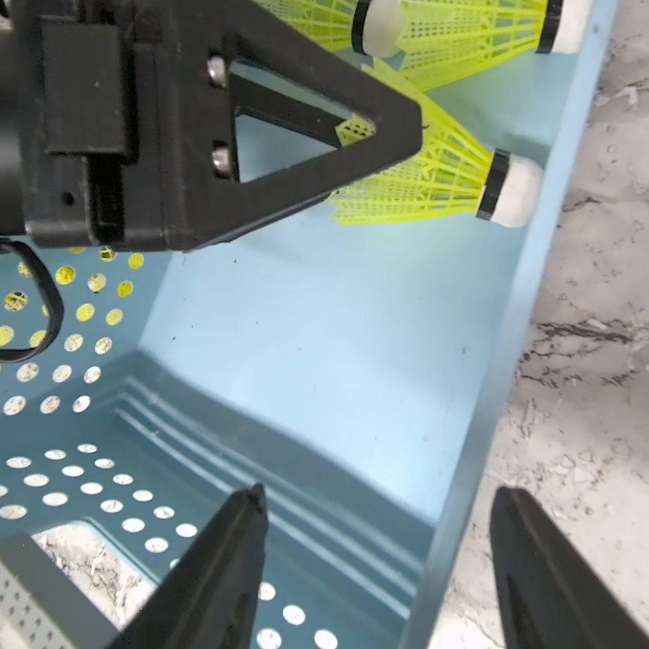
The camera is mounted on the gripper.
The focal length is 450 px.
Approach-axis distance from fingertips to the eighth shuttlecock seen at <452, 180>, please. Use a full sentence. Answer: Depth-wise, along the approach, the eighth shuttlecock seen at <452, 180> lies in front of the fingers by 10.0 centimetres.
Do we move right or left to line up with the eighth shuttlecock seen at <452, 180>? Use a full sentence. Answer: To grasp the eighth shuttlecock seen at <452, 180>, the jaws have to slide right.
